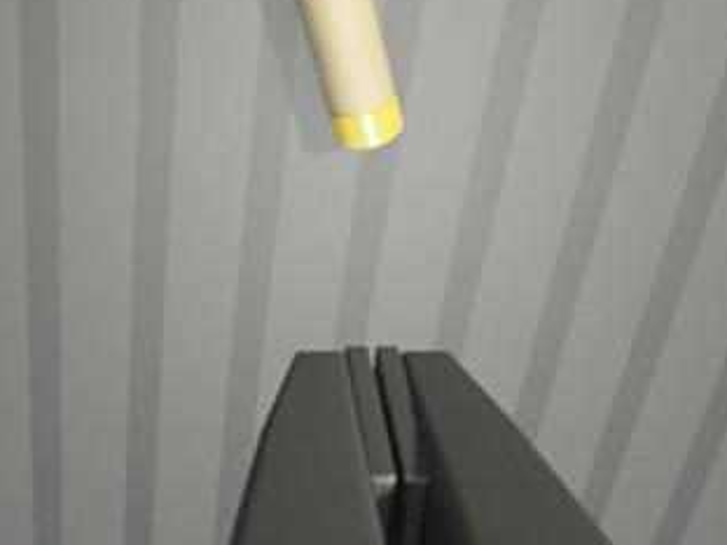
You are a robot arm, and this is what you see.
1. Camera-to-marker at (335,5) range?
10.4 inches
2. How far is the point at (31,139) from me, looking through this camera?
11.4 inches
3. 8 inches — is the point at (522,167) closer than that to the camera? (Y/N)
N
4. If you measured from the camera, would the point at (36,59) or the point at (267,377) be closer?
The point at (36,59)
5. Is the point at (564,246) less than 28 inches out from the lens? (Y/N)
Y
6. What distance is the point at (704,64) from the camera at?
12.0 inches
